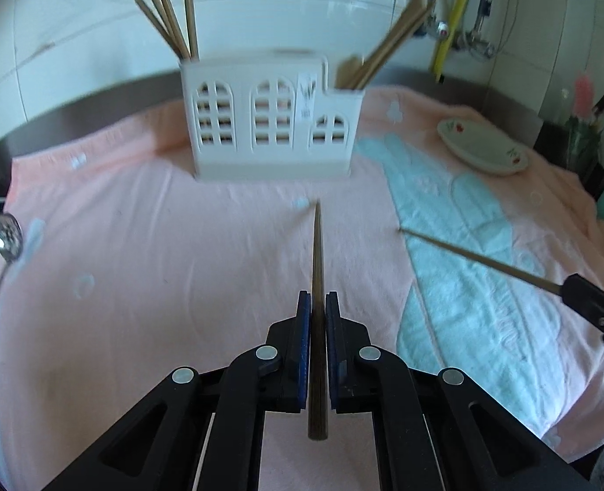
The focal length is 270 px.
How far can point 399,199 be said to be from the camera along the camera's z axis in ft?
0.972

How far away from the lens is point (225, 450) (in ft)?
0.148

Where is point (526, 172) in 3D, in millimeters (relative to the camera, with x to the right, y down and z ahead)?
(393, -123, 339)

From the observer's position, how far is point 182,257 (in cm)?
22.3

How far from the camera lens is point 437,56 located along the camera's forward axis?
0.385m

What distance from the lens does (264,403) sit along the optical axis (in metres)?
0.069

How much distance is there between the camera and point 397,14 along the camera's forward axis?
31.7 centimetres

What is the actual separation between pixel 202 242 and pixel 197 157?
0.365 ft

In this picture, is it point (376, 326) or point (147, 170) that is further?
point (147, 170)

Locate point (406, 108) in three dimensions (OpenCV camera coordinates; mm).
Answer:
(191, -254, 428)

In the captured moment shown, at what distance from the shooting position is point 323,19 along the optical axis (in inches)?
12.19

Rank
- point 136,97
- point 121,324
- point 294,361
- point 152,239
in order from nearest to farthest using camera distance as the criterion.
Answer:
point 294,361
point 121,324
point 152,239
point 136,97

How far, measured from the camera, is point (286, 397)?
0.222 ft

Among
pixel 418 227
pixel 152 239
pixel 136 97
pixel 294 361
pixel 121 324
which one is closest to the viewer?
pixel 294 361

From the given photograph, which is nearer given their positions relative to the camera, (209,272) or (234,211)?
(209,272)

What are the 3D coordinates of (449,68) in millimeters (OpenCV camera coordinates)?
(305, -369, 413)

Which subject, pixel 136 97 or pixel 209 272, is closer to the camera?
pixel 209 272

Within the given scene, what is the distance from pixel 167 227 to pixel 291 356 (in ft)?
0.705

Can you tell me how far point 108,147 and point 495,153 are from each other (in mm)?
666

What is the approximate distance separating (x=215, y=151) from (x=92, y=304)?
204 mm

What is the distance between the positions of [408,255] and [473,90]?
1.632ft

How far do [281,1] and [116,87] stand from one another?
0.272m

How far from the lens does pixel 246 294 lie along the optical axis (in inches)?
8.02
